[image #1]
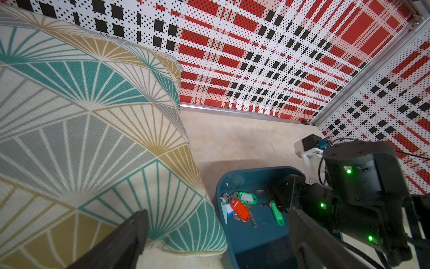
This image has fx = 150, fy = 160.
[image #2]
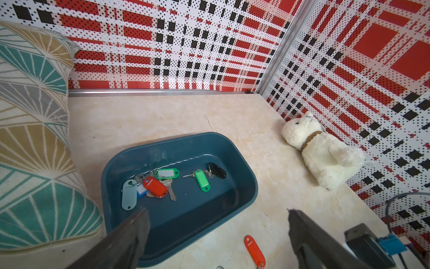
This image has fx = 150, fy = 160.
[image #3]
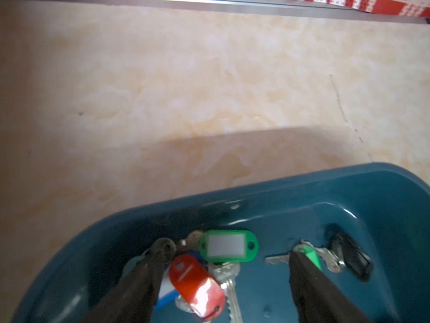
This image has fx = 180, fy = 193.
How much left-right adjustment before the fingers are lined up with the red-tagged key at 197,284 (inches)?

left 0.8

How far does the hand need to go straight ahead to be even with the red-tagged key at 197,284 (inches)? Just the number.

0.6

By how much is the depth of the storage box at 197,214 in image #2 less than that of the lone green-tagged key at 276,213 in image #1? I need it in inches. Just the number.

1.9

